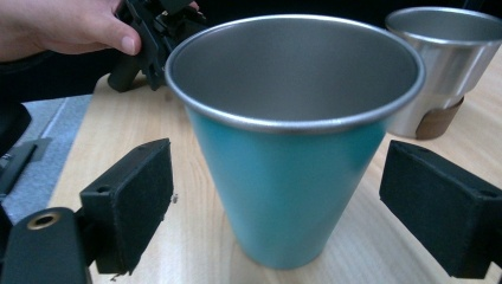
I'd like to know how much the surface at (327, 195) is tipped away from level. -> 85°.
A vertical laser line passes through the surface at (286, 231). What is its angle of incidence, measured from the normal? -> 86°.
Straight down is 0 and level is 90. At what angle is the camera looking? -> 49°.
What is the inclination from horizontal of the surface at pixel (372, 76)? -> 74°.
